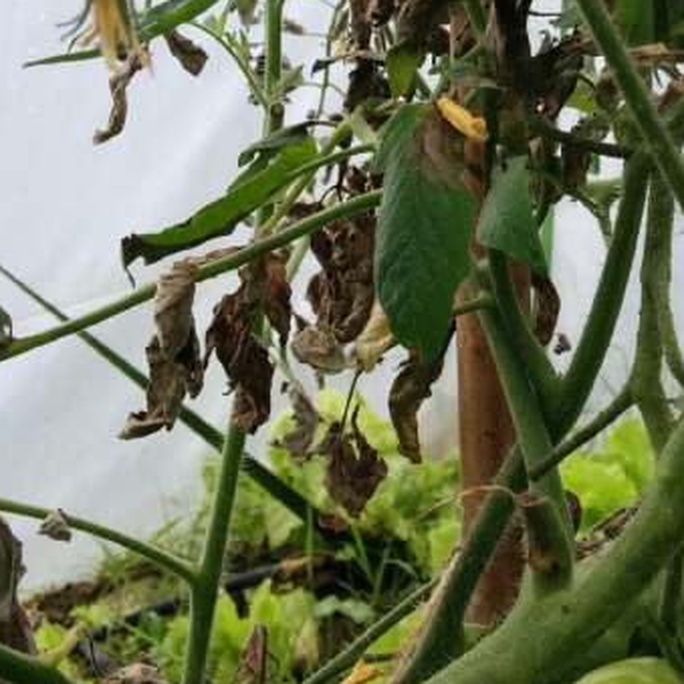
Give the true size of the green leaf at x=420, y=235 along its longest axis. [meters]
about 0.054 meters

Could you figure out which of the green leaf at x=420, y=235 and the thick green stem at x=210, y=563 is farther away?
the thick green stem

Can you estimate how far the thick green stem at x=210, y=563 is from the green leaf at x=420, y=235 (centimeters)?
about 21.0 centimeters

